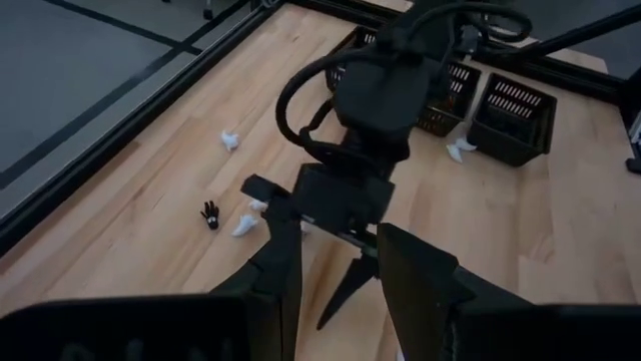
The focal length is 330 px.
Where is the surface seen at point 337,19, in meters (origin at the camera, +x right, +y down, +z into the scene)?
(0.031, -0.357, 0.703)

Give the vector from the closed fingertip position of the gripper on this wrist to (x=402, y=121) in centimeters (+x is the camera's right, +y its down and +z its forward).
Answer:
(4.1, -5.9, 10.1)

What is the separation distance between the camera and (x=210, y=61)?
55.0 centimetres

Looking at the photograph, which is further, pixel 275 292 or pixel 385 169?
pixel 385 169

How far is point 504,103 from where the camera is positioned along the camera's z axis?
0.56 meters

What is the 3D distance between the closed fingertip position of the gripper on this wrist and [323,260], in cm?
26.9

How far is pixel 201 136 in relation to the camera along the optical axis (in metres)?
0.46

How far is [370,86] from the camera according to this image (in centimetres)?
21.5

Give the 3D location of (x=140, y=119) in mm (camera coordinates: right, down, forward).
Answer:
(-253, -89, 447)

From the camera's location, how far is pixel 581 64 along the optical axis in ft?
2.29

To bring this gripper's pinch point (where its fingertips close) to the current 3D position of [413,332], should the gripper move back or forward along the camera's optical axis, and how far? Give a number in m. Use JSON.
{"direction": "back", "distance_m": 0.030}

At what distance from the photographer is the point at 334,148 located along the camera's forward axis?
0.826 ft

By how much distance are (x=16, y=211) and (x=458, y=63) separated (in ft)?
2.13

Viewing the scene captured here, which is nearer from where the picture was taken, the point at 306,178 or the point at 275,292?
the point at 275,292

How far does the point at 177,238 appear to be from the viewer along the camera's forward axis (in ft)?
1.20

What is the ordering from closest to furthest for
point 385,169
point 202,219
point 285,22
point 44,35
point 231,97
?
point 385,169 → point 202,219 → point 231,97 → point 285,22 → point 44,35

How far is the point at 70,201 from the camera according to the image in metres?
0.38

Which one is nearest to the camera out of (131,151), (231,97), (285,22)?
(131,151)

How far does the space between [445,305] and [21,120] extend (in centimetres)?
207.6

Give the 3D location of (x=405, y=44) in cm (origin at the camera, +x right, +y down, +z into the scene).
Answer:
(5.4, -9.2, 21.3)

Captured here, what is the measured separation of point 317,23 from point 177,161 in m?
0.44

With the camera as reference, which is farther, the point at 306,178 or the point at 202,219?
the point at 202,219

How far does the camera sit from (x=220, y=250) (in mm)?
362

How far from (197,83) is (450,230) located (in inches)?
17.43

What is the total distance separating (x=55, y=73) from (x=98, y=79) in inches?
8.93

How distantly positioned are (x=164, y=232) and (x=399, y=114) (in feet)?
0.97

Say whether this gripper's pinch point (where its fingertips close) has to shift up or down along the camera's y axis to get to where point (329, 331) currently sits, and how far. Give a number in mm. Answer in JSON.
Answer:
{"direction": "down", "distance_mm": 129}
